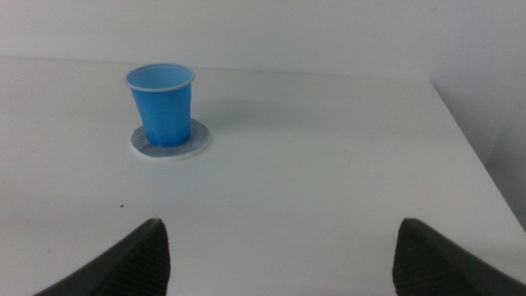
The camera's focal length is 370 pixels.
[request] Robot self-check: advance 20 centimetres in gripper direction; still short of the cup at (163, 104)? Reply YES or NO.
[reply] YES
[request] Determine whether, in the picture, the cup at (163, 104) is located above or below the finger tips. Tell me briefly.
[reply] In the picture, the cup at (163, 104) is above the finger tips.
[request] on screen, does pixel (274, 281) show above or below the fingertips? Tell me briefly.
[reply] In the image, pixel (274, 281) is below the fingertips.
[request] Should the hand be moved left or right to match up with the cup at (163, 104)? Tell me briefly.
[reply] Left for the cup at (163, 104).
